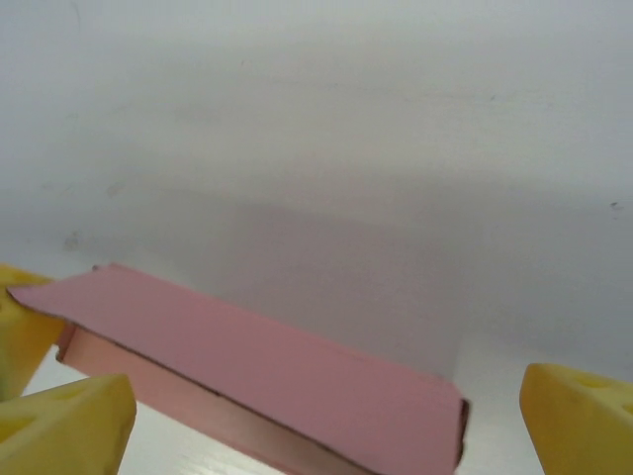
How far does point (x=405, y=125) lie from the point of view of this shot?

Approximately 25.3 cm.

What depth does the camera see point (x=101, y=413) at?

Depth: 8.2 cm.

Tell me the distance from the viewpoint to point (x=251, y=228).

About 25.8 cm.

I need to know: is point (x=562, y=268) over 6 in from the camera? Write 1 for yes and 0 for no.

1

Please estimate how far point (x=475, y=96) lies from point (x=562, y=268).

Best guess: 11.9 cm.

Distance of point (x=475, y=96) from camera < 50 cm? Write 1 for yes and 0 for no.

1

